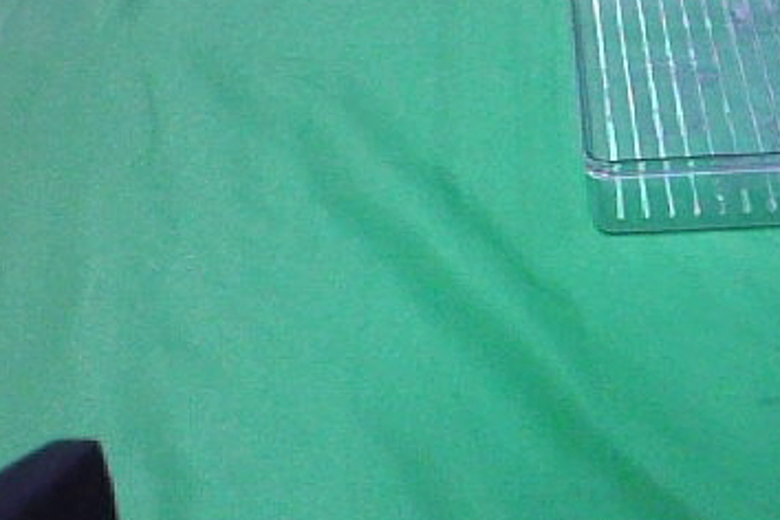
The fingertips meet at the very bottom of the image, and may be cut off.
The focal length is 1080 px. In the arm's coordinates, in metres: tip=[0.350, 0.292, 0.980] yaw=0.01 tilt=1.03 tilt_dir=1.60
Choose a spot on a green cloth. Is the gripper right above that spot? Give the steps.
Green cloth: at (516, 501)
Where the gripper would land: below the image
Error right in the image ≈ -0.012 m
Error up in the image ≈ 0.111 m
Image right, in the arm's axes = (cos(yaw), sin(yaw)) = (cos(0.01), sin(0.01)) = (1.000, 0.010)
Image up, in the arm's axes = (-sin(yaw), cos(yaw)) = (-0.010, 1.000)
Move = error right · image right + error up · image up = -0.012 · (1.000, 0.010) + 0.111 · (-0.010, 1.000) = (-0.013, 0.111) m
New position = tip + move = (0.350, 0.292) + (-0.013, 0.111) = (0.337, 0.403) m
Length of the move = √((-0.013)² + 0.111²) = 0.112 m
Lined up (within 0.02 m)? 0.112 ≥ 0.02, so no
